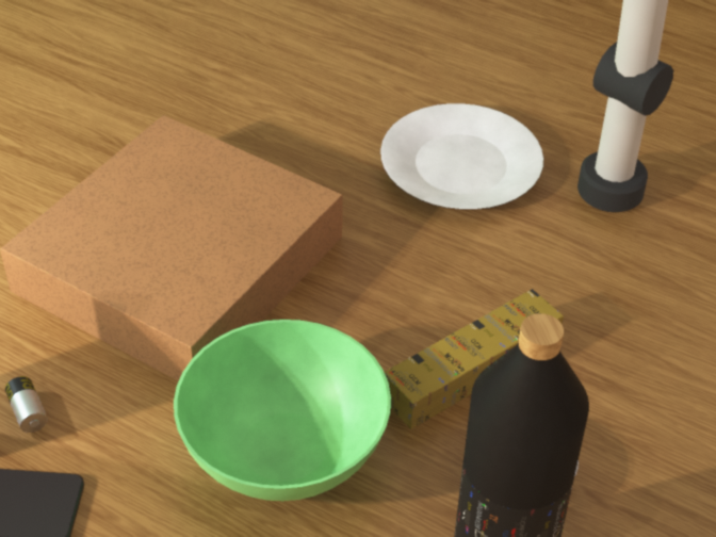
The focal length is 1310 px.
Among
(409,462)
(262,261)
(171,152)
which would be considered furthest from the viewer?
(171,152)

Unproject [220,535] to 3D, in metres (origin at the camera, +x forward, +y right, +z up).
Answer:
(1.156, -0.122, -0.235)

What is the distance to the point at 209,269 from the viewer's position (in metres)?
1.300

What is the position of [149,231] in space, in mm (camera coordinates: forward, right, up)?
(1337, -212, 37)

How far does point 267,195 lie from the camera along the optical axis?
1.379 m

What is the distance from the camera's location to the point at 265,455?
3.981ft

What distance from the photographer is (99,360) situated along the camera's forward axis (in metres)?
1.297

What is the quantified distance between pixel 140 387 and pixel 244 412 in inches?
4.34

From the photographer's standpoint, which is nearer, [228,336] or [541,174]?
[228,336]

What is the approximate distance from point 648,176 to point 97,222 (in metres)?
0.627

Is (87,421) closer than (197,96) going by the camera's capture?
Yes

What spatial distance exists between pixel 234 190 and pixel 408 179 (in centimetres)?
21.0

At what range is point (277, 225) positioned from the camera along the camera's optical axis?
134.7 cm

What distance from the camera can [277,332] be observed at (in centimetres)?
124.4

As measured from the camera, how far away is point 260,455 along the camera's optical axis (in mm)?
1213

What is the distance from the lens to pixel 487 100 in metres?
1.602

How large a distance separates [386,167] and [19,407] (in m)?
0.496

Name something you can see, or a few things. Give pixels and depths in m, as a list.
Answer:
- bottle [522, 439]: 0.938 m
- box [458, 360]: 1.251 m
- plate [461, 156]: 1.521 m
